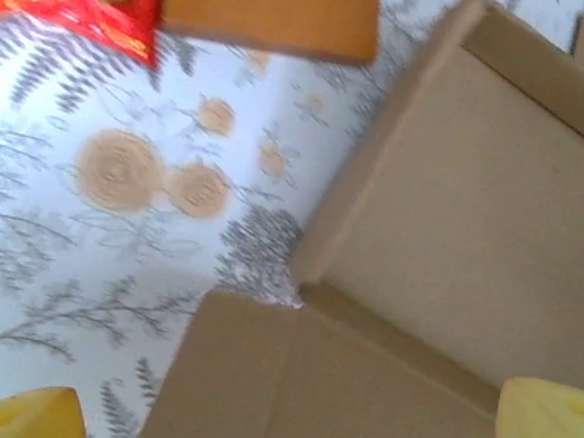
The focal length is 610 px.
Say how far the spot at (x=510, y=240) is from the spot at (x=334, y=102). I need it in centimetres.

13.3

Quick one: depth of the spot at (x=334, y=102) in centimetres?

34.2

What's the range from the camera to the spot at (x=73, y=56) in centimetres?

28.7

